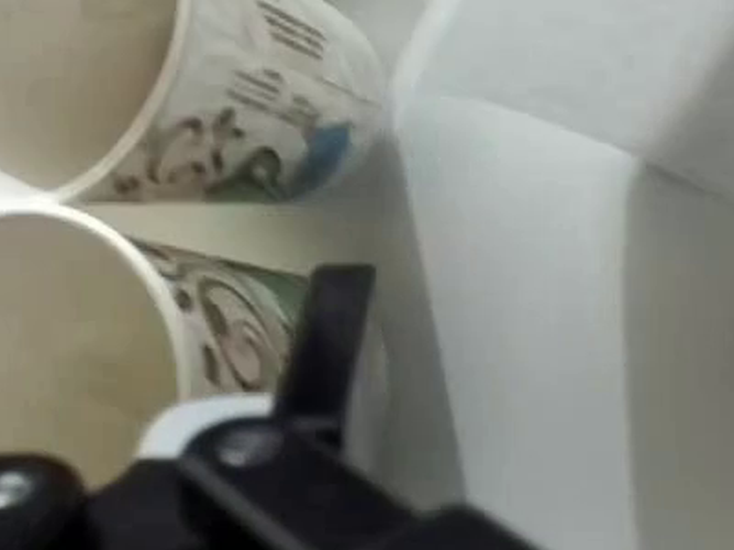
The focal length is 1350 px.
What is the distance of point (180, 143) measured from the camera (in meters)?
0.300

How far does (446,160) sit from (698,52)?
7.9 cm

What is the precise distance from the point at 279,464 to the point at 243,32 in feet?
0.662

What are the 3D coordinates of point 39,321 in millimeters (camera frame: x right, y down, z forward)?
(-78, 11, 333)

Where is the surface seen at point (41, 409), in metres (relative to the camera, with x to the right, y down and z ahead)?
(-0.078, 0.032, 0.338)

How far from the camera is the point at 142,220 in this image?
1.418 feet

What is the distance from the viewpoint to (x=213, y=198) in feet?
1.110

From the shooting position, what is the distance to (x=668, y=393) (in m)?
0.346

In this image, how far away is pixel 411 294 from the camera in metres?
0.387

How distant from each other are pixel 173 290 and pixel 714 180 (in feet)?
0.475

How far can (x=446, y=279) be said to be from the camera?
381mm

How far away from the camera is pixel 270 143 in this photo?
0.332m

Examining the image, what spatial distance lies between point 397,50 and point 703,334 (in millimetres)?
123

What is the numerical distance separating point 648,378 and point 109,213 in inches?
7.22

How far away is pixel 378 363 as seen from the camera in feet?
1.220

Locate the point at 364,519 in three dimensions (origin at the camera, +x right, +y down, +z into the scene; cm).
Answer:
(0.0, 1.8, 10.2)

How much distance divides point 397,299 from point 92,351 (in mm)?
86

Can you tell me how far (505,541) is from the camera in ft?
0.316
